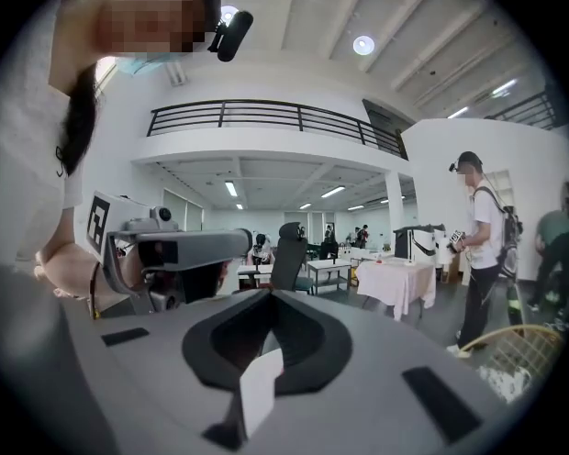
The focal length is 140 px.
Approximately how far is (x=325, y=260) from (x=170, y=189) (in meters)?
4.041

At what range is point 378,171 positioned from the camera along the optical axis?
264.4cm

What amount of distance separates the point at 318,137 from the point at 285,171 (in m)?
1.214

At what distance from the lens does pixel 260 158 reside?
2548 millimetres

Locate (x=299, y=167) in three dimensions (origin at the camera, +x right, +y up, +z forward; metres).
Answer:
(0.353, 1.364, 2.998)

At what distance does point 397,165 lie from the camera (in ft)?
8.303

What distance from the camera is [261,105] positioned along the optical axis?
2147mm

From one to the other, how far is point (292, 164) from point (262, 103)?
1.401 metres

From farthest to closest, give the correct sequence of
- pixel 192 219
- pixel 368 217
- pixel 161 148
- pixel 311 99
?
pixel 368 217
pixel 192 219
pixel 311 99
pixel 161 148

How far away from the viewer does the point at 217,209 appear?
19.105 feet

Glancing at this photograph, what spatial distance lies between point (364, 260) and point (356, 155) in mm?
2034

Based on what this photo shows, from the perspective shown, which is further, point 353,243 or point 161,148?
point 353,243

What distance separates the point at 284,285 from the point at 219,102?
321.7 centimetres

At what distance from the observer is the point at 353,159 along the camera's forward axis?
89.97 inches

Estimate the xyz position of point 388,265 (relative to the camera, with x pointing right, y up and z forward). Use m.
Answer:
(1.048, -0.384, 1.205)

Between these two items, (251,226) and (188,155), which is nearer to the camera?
(188,155)

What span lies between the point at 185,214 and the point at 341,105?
18.721ft

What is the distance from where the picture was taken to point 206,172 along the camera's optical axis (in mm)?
2933

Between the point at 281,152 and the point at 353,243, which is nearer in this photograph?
the point at 281,152

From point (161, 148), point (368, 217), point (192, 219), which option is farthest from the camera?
point (368, 217)

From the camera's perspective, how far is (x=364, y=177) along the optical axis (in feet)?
11.454

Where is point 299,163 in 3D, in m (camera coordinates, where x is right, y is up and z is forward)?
(0.333, 1.362, 2.806)

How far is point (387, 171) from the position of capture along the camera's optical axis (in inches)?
99.98
